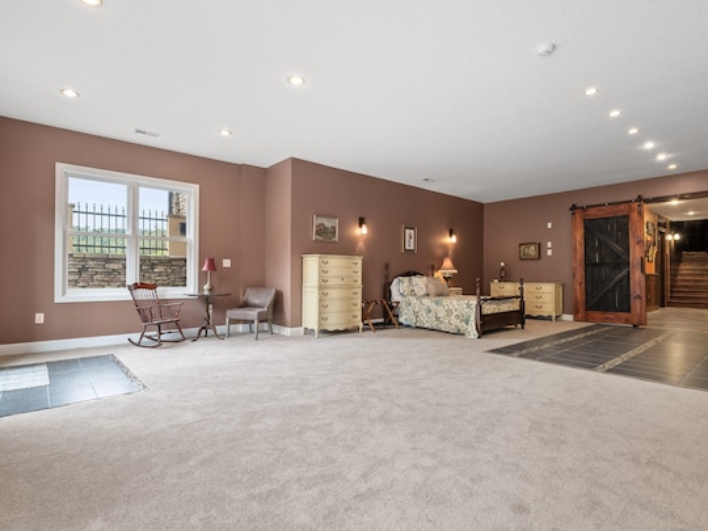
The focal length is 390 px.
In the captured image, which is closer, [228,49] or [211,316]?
[228,49]

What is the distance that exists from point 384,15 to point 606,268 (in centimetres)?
714

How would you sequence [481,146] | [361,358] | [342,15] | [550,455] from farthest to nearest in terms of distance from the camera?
[481,146]
[361,358]
[342,15]
[550,455]

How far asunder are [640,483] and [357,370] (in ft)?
8.19

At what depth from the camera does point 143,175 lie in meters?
5.70

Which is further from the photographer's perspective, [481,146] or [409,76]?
[481,146]

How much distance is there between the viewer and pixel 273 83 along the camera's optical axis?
12.6 feet

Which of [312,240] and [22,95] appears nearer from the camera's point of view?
[22,95]

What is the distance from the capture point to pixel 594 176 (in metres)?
7.16

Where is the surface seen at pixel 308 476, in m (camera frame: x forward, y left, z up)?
(1.91, 0.22, -1.04)

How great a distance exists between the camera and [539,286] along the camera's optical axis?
8241 millimetres

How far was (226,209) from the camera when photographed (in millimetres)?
6432

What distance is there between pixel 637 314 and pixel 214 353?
7.42 metres

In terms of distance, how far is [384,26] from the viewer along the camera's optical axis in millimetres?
2945

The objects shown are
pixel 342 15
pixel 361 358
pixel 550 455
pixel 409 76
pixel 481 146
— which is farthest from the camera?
pixel 481 146

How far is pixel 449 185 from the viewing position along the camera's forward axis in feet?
26.5

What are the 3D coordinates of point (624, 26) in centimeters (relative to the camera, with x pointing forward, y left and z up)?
(287, -202, 178)

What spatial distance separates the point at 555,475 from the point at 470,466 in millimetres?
405

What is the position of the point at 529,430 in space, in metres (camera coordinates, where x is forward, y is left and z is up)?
(2.45, -1.11, -1.05)

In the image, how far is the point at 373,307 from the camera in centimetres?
741

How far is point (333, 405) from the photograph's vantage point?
2.91m

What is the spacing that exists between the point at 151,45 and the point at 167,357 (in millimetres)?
3246

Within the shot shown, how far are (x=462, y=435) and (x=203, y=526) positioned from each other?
1.51 meters
